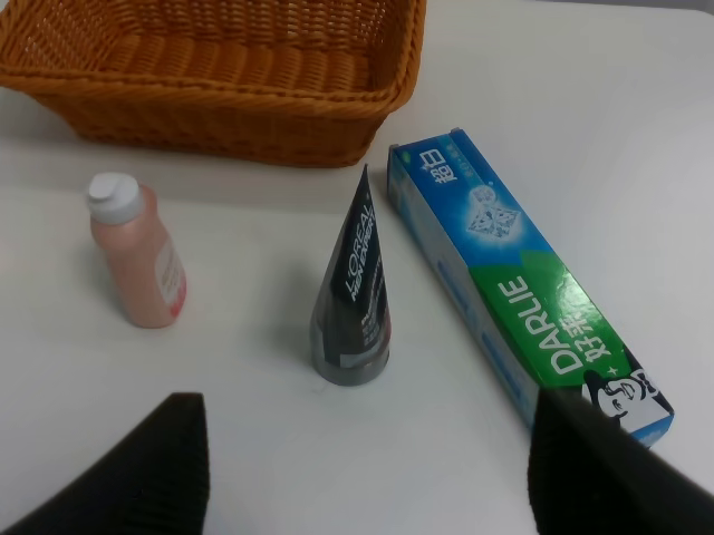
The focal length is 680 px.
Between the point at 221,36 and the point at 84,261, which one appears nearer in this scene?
the point at 84,261

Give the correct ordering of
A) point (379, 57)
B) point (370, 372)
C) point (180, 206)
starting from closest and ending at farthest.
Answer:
point (370, 372)
point (180, 206)
point (379, 57)

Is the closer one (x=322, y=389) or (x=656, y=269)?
(x=322, y=389)

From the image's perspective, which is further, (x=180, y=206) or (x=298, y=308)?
(x=180, y=206)

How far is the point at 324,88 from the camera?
1.797 feet

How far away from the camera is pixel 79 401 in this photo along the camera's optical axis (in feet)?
1.313

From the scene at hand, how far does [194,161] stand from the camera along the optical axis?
51.7cm

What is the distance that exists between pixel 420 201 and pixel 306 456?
177 millimetres

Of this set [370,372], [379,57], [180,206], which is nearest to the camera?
[370,372]

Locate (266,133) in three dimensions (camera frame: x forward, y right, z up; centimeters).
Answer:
(47.2, -6.5, 9.4)

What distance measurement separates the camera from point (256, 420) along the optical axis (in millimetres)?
395

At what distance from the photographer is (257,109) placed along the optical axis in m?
0.430

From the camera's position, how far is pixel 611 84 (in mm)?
580

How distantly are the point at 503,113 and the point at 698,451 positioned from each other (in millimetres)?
294

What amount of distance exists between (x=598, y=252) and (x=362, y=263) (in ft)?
0.708

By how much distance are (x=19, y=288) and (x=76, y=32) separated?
0.724 ft

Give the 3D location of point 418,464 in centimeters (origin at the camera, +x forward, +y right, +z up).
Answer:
(38.2, 3.3, -11.0)

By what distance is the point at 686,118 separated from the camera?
0.557 metres

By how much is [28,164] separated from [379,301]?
0.309 metres

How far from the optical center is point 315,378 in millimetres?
411

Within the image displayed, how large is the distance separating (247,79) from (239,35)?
5.0 cm

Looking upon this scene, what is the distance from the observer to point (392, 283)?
454 mm

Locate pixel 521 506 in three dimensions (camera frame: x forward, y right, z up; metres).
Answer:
(0.370, 0.087, -0.129)
